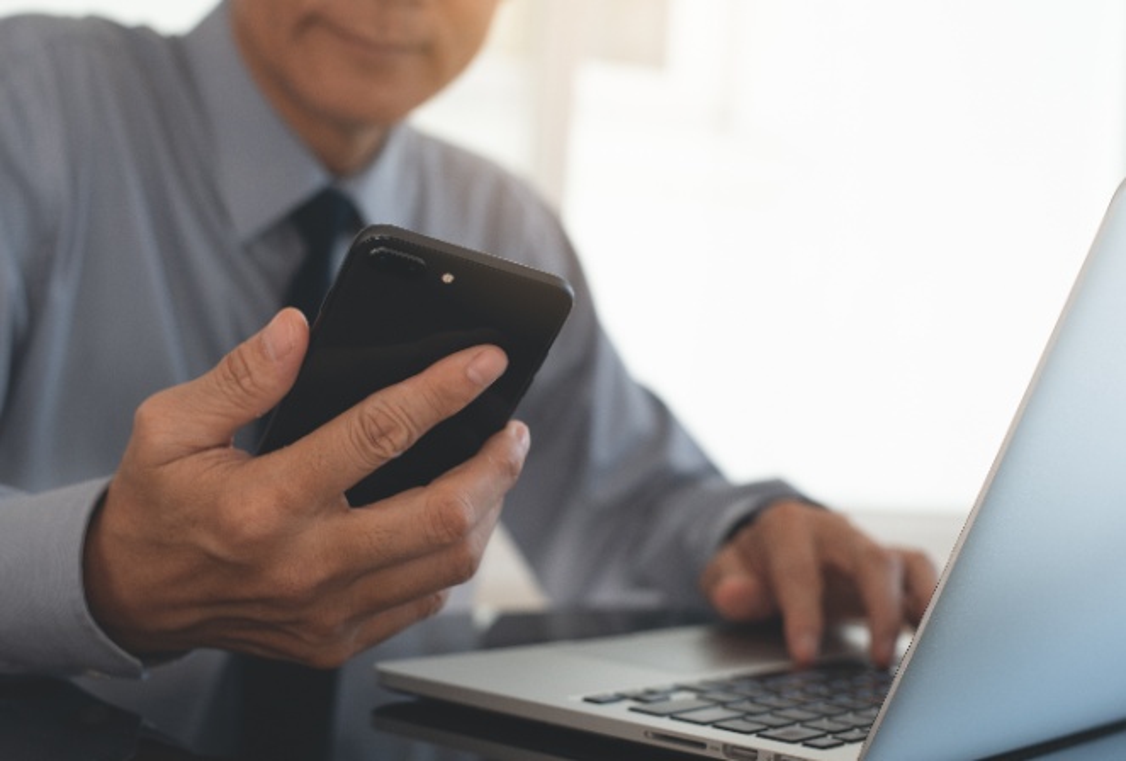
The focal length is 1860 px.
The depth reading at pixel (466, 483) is 75.0 cm.
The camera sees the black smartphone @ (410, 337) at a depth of 73.7 cm.
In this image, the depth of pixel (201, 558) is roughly 73.9 cm.
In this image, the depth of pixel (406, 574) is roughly 77.2 cm.
